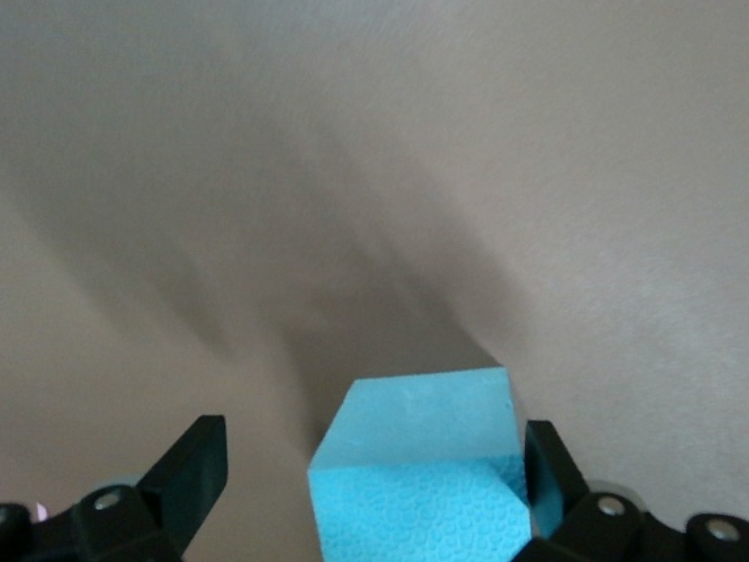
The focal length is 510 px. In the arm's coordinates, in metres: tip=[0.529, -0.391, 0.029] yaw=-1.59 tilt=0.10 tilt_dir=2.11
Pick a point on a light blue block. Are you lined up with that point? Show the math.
Light blue block: at (424, 470)
Going straight down, the gripper lands at: (376, 445)
Gap right in the picture ≈ 0.017 m
Gap up in the picture ≈ 0.010 m (measured in the arm's xy plane; from this camera angle, the point appears below the landing spot)
Picture right, in the arm's axes = (cos(yaw), sin(yaw)) = (cos(-1.59), sin(-1.59)) = (-0.019, -1.000)
Picture up, in the arm's axes = (-sin(yaw), cos(yaw)) = (1.000, -0.019)
Move = gap right * picture right + gap up * picture up = 0.017 * (-0.019, -1.000) + 0.010 * (1.000, -0.019) = (0.010, -0.017) m
Goal = tip + move = (0.529, -0.391) + (0.010, -0.017) = (0.539, -0.408) m
Distance to move = sqrt(0.010^2 + (-0.017)^2) = 0.01972 m
Lined up (within 0.02 m)? 0.01972 < 0.02, so yes
